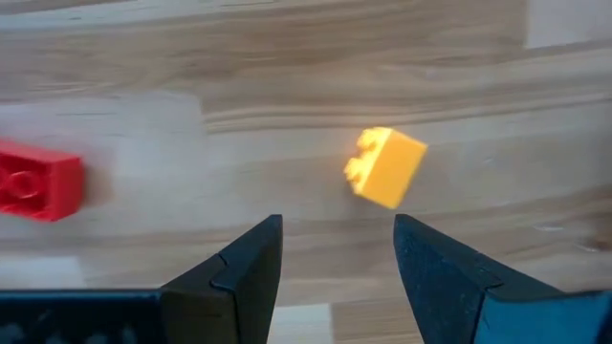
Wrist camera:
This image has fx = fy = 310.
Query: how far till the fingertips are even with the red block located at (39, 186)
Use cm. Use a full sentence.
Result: The gripper's remaining advance to be level with the red block located at (39, 186) is 4.4 cm.
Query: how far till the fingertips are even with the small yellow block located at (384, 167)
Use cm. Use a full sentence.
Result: The gripper's remaining advance to be level with the small yellow block located at (384, 167) is 3.4 cm.
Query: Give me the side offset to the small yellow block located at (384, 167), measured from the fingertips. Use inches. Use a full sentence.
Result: The lateral shift required before the jaws line up with the small yellow block located at (384, 167) is 0.8 in right.
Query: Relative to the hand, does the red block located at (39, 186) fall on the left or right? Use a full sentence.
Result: Relative to the end effector, the red block located at (39, 186) falls on the left.
